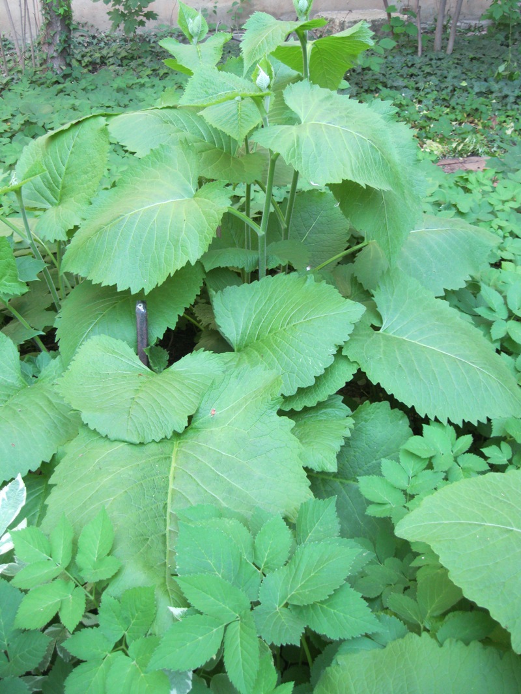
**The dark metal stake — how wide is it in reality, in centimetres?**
1.8 centimetres

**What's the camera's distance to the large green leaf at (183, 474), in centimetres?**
87.5 centimetres

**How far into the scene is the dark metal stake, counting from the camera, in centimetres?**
105.5 centimetres

